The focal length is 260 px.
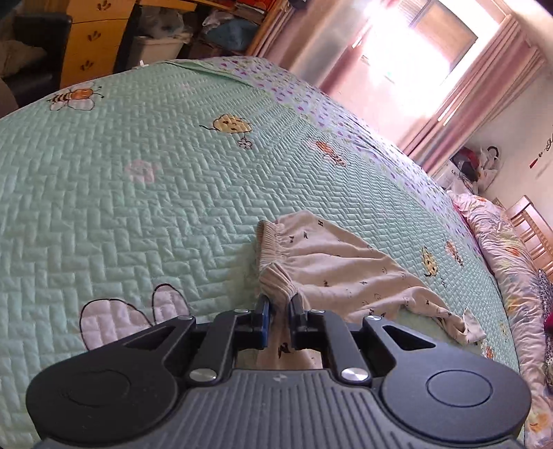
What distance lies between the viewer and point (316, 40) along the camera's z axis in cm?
168.0

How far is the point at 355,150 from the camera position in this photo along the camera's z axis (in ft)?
2.936

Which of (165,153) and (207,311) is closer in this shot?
(207,311)

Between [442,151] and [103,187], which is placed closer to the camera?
[103,187]

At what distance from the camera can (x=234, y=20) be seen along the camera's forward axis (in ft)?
4.865

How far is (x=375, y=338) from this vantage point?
79 millimetres

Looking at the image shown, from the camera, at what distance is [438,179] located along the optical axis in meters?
2.126

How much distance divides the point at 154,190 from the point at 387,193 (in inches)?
26.33

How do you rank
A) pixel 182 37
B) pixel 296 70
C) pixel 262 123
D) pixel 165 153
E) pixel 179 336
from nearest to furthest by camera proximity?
pixel 179 336, pixel 165 153, pixel 262 123, pixel 182 37, pixel 296 70

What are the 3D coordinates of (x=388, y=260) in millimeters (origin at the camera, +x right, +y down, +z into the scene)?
(195, 39, 432)

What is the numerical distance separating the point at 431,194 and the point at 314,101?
0.787 m

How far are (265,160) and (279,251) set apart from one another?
0.230 meters

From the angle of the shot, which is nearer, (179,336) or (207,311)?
(179,336)

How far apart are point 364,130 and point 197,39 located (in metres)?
1.574

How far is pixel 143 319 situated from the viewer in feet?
0.658

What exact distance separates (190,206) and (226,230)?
0.188 feet

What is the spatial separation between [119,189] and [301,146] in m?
0.464

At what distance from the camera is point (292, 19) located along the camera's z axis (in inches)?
62.87

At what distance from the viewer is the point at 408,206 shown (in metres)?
0.784

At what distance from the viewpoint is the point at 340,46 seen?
67.33 inches

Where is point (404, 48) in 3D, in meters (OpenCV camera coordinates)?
(1.205, -1.838, 1.765)

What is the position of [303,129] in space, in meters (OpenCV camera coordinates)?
(0.072, -0.331, 0.730)

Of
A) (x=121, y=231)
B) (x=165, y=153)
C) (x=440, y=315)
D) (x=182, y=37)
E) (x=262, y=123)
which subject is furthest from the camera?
(x=182, y=37)
